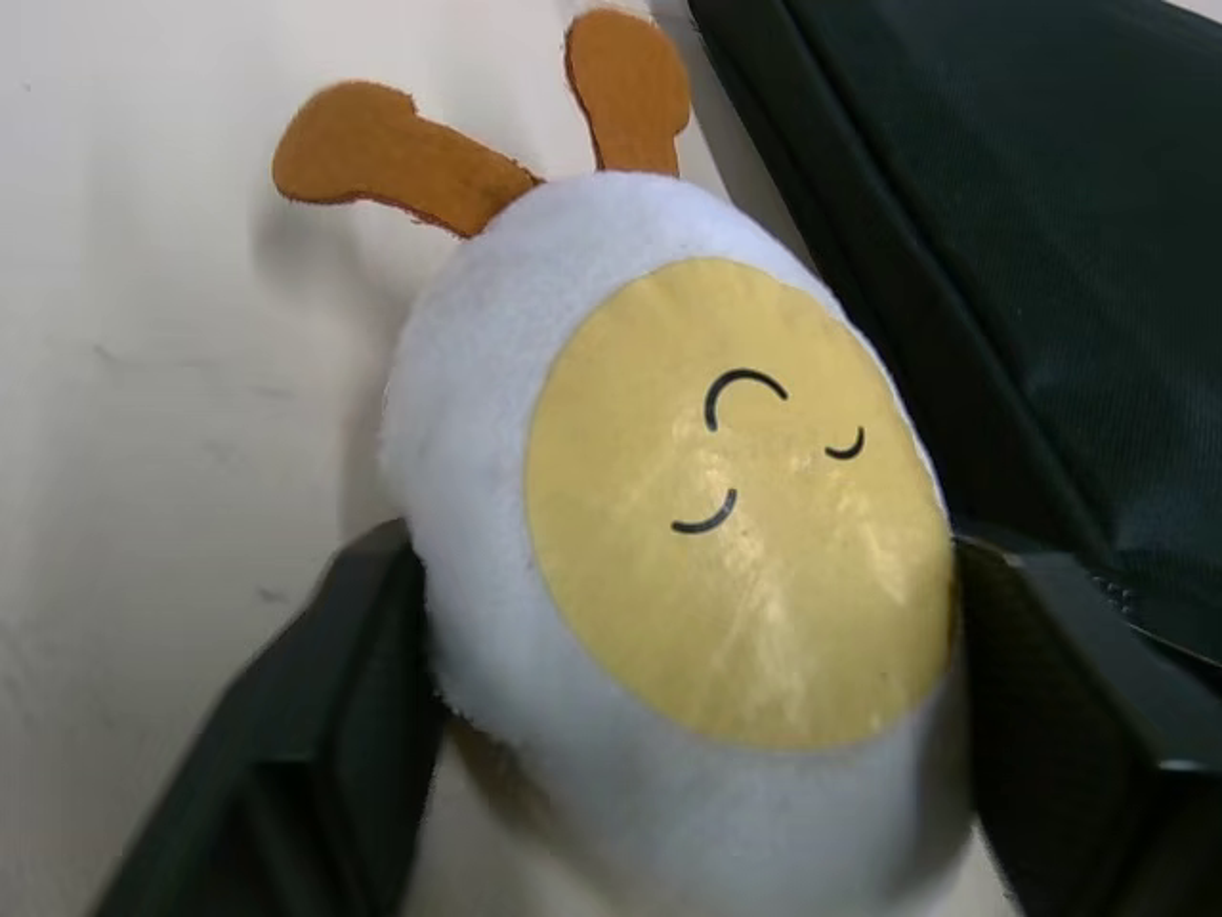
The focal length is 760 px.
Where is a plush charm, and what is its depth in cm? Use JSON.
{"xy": [655, 467], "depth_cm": 7.0}
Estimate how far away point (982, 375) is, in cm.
11.5
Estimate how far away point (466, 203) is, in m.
0.09
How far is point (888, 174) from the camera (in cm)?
13.7
